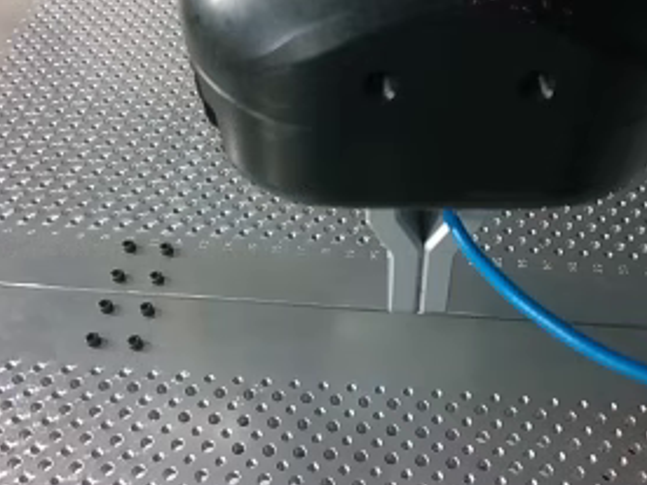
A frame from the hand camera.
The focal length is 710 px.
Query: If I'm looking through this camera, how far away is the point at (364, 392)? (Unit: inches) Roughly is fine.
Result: 19 in
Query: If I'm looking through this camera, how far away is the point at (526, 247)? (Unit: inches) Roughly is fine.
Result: 23 in
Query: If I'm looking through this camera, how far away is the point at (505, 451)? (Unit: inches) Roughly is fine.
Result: 18 in
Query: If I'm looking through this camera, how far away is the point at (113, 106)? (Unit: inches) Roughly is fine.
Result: 28 in
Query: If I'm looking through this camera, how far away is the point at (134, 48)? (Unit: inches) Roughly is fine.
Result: 30 in
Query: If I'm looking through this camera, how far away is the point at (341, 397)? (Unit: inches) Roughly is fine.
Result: 19 in
